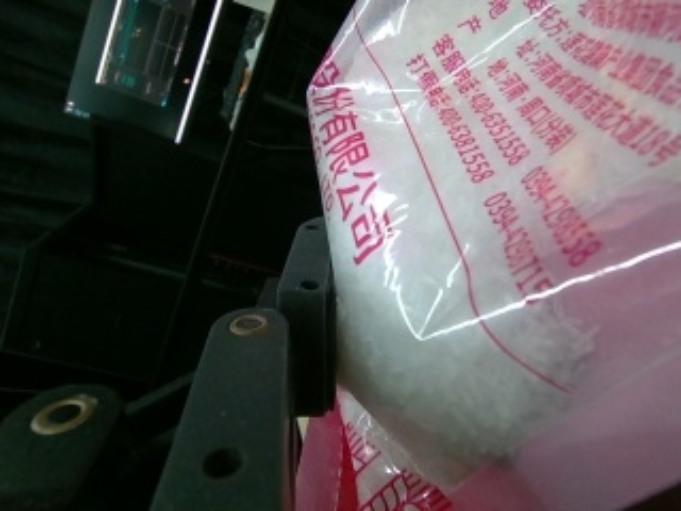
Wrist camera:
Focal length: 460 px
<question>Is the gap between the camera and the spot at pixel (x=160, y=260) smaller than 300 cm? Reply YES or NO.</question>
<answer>YES</answer>
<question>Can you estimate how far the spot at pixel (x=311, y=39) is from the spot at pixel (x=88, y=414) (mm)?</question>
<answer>Roughly 1504 mm</answer>
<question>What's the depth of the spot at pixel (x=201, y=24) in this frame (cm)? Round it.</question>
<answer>Roughly 147 cm</answer>
